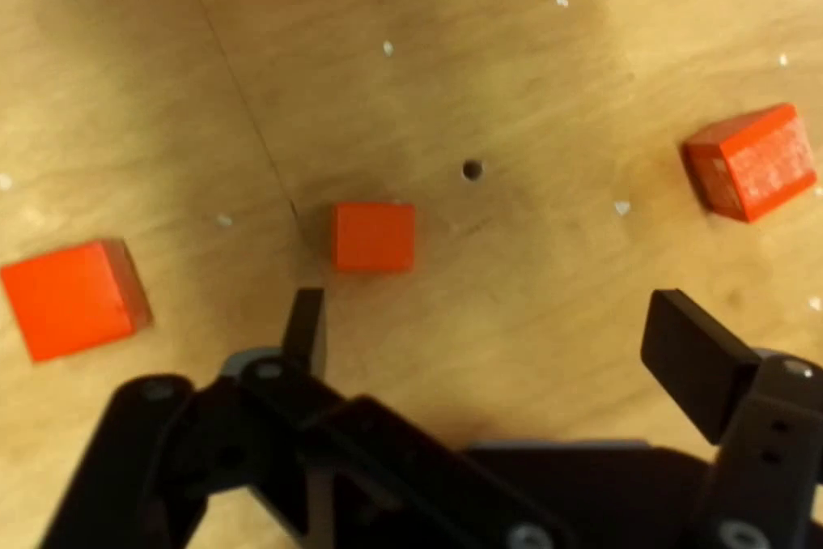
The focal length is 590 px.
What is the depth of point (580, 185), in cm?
27.4
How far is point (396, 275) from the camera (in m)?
0.261
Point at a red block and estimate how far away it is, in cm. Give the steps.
Location: (78, 303)
Opposite edges: (62, 249), (91, 346)
Size in the image = sqrt((91 - 62)**2 + (346 - 249)**2) = 101 px
Actual size ~ 3.6 cm
Distance = focal length * actual size / size in the image = 590 * 3.6 / 101 = 21.0 cm
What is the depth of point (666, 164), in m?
0.281
